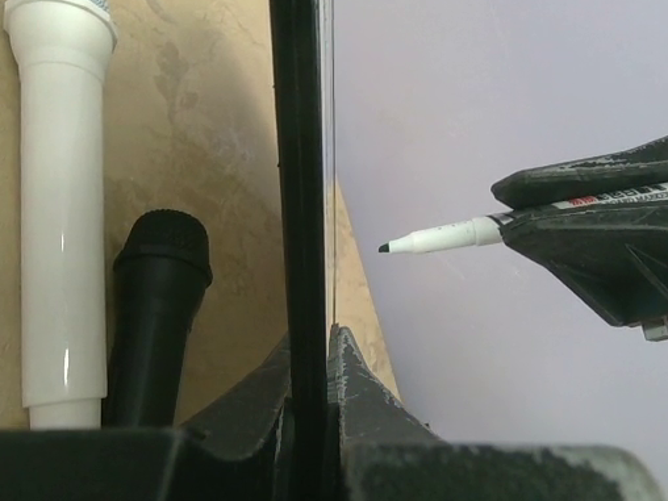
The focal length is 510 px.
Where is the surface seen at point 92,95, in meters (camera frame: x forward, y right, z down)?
(0.248, -0.115, -0.074)

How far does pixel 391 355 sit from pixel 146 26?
0.477 metres

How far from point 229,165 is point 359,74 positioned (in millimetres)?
330

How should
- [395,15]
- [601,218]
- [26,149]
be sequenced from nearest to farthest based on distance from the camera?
[601,218]
[26,149]
[395,15]

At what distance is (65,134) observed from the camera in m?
0.232

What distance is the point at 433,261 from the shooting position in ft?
2.131

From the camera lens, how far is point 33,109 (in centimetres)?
23.3

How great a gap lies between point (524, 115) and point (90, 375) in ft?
1.795

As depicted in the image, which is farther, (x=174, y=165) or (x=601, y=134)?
(x=601, y=134)

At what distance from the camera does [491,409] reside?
0.628 metres

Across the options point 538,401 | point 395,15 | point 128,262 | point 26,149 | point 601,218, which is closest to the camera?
point 601,218

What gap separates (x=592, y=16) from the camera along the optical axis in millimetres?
565

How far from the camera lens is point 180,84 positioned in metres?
0.387

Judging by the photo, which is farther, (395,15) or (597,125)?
(395,15)

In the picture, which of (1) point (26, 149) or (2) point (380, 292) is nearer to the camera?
(1) point (26, 149)

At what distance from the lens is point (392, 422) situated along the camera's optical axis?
3.22 inches

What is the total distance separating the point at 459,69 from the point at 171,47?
371mm

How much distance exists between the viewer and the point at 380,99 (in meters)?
0.667

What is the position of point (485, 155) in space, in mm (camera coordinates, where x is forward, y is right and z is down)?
(616, 184, -115)

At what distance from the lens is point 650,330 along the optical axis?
0.188m

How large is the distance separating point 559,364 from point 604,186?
0.494 metres

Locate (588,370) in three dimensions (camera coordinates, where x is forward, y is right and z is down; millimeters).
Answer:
(582, 296, 139)

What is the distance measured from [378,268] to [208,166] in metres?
0.339
